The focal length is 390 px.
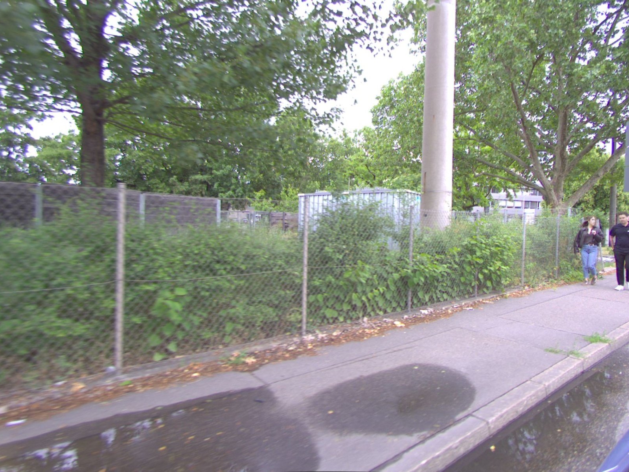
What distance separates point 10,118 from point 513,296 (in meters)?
8.60

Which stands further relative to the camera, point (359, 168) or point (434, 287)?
point (359, 168)

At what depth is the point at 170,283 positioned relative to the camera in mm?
3781

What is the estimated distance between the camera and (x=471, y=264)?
6.61 metres

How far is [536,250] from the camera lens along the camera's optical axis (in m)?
9.14

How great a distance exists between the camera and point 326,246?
4.93 m

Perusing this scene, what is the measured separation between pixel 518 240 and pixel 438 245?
7.14 ft

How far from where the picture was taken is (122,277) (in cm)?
341

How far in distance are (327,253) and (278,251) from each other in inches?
24.1

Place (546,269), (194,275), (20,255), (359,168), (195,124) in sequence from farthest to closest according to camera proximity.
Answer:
(359,168) > (546,269) > (195,124) > (194,275) > (20,255)

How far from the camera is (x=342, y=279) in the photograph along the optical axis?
5.15m

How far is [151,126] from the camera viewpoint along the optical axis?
227 inches

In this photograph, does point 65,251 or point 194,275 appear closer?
point 65,251

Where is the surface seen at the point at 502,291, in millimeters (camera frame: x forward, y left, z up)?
(7557, -3713, -1055)

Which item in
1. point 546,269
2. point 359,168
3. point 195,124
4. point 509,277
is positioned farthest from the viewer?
point 359,168

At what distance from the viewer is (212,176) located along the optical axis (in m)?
32.4

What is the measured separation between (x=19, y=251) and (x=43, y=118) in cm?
507

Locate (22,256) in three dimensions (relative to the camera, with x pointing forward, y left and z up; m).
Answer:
(3.18, 2.29, -0.15)

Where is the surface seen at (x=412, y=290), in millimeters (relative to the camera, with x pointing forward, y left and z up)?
(6733, -1710, -906)

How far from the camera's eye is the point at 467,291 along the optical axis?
7180mm

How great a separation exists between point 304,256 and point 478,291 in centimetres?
417

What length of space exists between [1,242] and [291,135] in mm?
2864

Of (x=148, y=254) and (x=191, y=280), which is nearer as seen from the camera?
(x=148, y=254)
